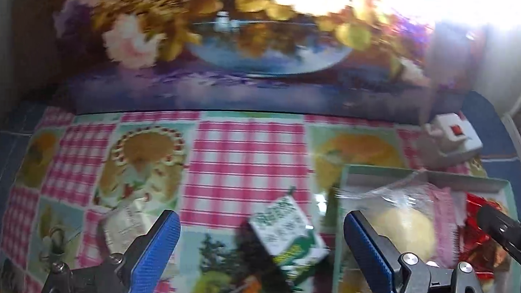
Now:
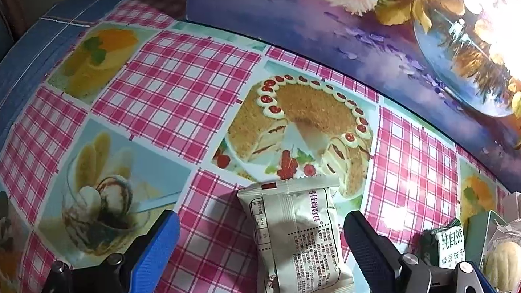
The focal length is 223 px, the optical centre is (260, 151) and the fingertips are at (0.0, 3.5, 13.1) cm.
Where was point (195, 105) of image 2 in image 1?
[84, 172]
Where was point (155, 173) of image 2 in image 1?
[70, 218]
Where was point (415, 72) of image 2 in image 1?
[214, 80]
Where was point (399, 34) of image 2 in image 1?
[184, 60]
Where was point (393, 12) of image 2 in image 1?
[171, 47]
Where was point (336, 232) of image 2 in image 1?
[147, 226]
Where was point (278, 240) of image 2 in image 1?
[115, 238]
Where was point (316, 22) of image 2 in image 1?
[135, 85]
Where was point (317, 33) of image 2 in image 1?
[140, 92]
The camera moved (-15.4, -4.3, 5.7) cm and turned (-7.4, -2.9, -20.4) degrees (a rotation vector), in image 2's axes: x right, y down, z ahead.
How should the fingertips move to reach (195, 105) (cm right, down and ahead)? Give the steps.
In image 1: (84, 172)
Lens distortion: too large to triangulate
Depth ≈ 17.2 cm
Right of the camera ≈ -5.3 cm
Down from the camera ≈ -3.8 cm
Offset = (right, down, depth) - fingertips = (-5.3, -3.8, 17.2) - (0.0, 3.5, 13.1) = (-5.3, -7.3, 4.1) cm
If I closed now, would that point be between the fingertips? no
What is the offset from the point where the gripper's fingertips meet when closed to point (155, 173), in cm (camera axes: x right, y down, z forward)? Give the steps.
In image 1: (70, 218)
Lens distortion: too large to triangulate
Depth ≈ 14.6 cm
Right of the camera ≈ -7.5 cm
Down from the camera ≈ 1.5 cm
Offset = (right, down, depth) - fingertips = (-7.5, 1.5, 14.6) - (0.0, 3.5, 13.1) = (-7.5, -2.0, 1.5) cm
If I closed now, would that point be between the fingertips? no
